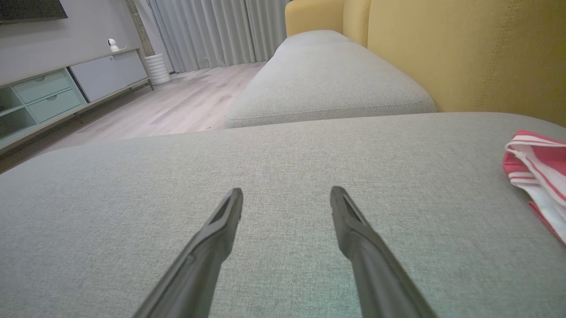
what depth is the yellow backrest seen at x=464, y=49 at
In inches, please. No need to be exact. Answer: About 17 in
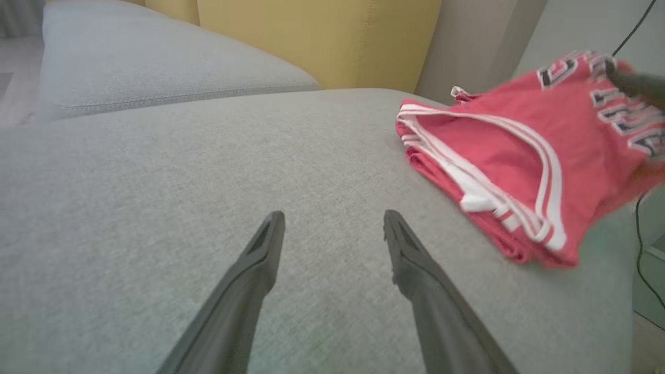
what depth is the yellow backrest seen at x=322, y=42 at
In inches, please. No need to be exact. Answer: About 26 in
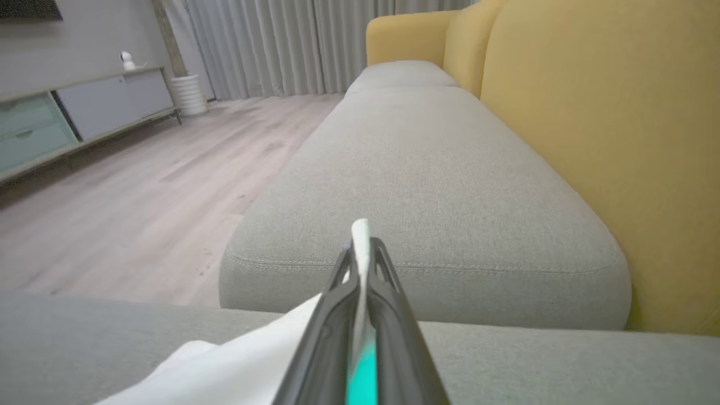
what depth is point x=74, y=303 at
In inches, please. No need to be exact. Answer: About 11 in
